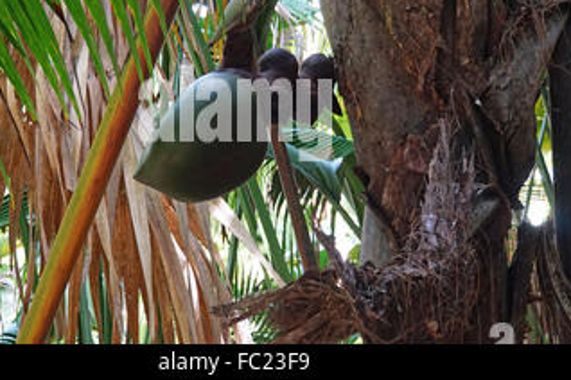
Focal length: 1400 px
Distance between the green coconut located at 207,140 and the surface at 415,6 please
A. 0.60 meters
B. 1.08 meters
A.
Any idea how far the surface at 360,56 is from the surface at 562,122?
A. 0.13 meters
B. 0.27 meters
C. 0.56 meters
D. 0.07 meters
C.
Under 5 meters from the camera, the green coconut?
A. No
B. Yes
B.
what depth is the surface at 562,122 at
A. 3.55 meters
B. 6.14 meters
C. 2.06 meters
A.
What's the distance to the surface at 448,253 from the camera position?
A. 7.99 meters
B. 4.99 meters
C. 3.12 meters
D. 1.95 meters
C.
Check whether the distance from the camera to the surface at 415,6 is below 2 meters.
A. No
B. Yes
A.
